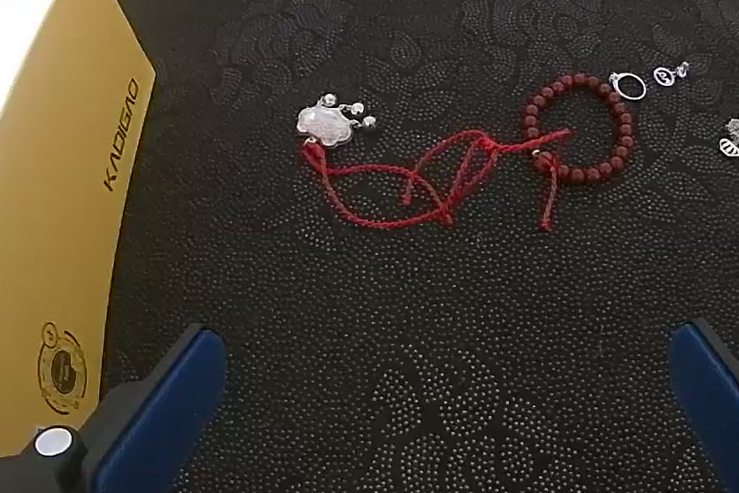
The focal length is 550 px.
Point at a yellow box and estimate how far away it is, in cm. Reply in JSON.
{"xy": [7, 78], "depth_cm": 17.2}
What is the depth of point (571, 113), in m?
0.288
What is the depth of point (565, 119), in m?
0.286
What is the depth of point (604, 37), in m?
0.320
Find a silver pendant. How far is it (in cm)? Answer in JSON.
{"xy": [327, 122], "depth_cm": 28.1}
